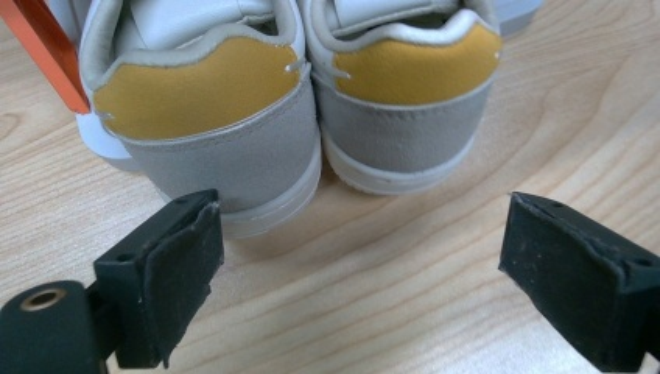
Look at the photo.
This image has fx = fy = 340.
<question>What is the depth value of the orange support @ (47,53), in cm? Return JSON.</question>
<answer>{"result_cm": 13.1}</answer>
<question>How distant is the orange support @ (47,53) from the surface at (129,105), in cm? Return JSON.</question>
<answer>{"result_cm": 9.3}</answer>
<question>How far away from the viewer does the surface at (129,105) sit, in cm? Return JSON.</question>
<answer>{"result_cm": 7.5}</answer>
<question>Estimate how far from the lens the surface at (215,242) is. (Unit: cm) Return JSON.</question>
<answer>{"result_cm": 8.6}</answer>
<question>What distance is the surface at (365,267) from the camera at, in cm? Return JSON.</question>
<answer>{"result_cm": 13.7}</answer>
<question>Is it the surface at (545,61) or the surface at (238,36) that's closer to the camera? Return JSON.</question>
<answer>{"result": "surface at (238,36)"}</answer>
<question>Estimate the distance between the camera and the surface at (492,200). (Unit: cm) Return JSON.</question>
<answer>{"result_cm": 14.8}</answer>
